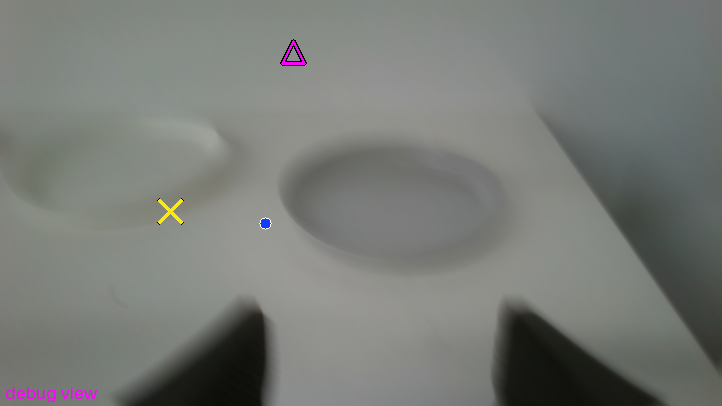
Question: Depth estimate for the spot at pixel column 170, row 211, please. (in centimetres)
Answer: 43.6

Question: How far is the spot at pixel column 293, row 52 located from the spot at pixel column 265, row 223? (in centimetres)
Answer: 26.8

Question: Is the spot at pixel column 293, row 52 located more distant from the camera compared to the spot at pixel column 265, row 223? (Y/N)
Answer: Y

